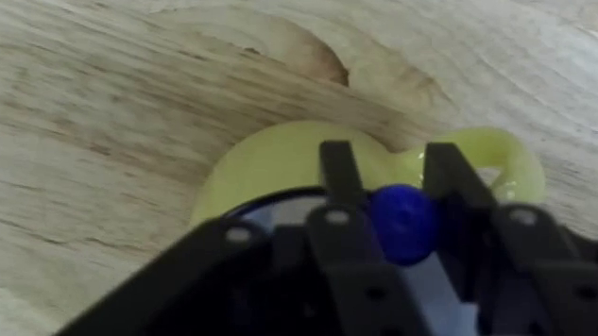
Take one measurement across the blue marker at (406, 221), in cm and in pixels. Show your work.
Physical size ≈ 1.7 cm
Edges: (392, 185), (423, 260)
Size in the image = √((423 - 392)² + (260 - 185)²) = 81 px
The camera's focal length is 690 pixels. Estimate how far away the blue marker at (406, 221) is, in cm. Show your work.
Depth = focal length · physical size / size in the image = 690 · 1.7 / 81 = 14.5 cm
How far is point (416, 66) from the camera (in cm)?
25.7
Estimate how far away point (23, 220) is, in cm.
27.1
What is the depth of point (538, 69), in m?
0.257
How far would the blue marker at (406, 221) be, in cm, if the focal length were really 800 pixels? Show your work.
Depth = focal length · physical size / size in the image = 800 · 1.7 / 81 = 16.8 cm
